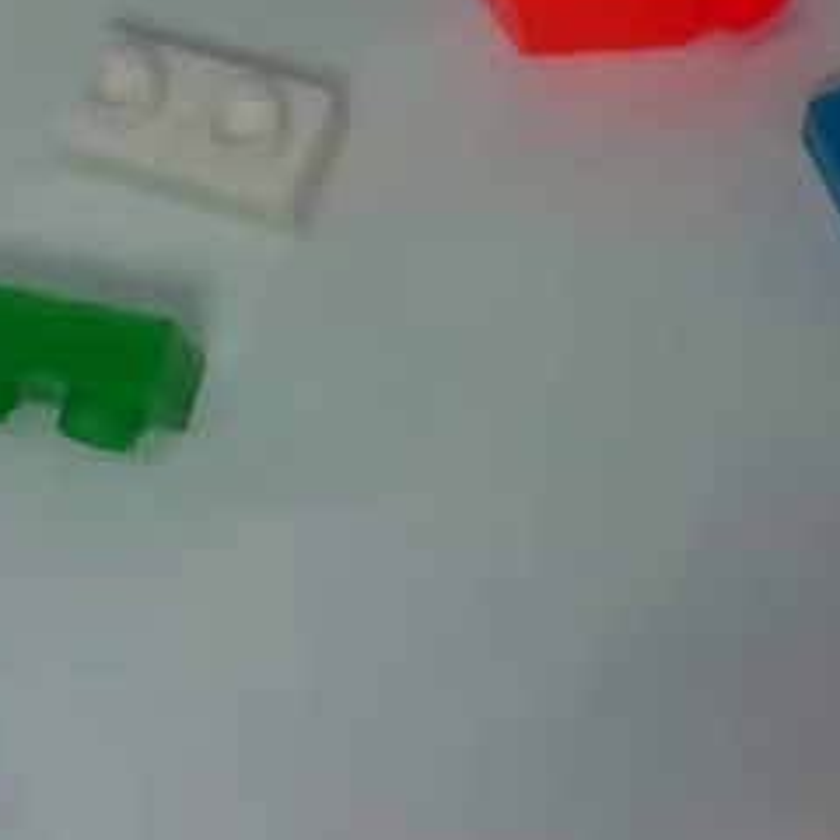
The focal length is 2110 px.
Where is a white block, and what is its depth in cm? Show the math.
Location: (201, 117)
Endpoints: (81, 85), (329, 161)
Apparent size = √((329 − 81)² + (161 − 85)²) = 259 px
Real size ≈ 3.1 cm
Distance from the camera = focal length × real size ÷ apparent size = 2110 × 3.1 ÷ 259 = 25.3 cm
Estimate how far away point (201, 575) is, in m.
0.234
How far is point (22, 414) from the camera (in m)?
0.244
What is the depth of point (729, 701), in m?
0.220
